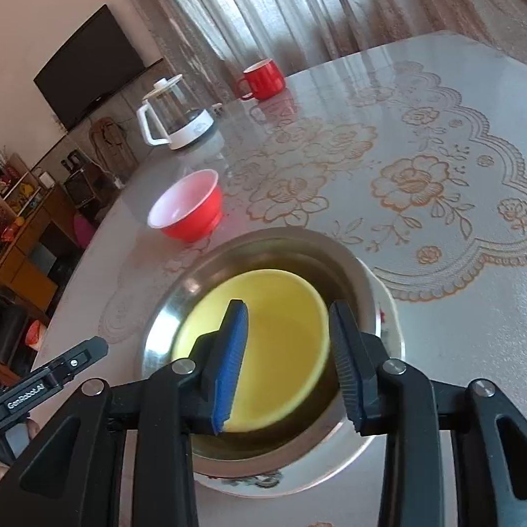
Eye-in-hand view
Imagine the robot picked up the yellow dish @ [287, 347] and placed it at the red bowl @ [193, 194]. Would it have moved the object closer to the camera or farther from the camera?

farther

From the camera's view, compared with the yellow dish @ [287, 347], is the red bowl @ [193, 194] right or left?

left

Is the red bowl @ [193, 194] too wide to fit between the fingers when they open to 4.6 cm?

yes

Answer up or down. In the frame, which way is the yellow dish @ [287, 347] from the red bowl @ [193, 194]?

down

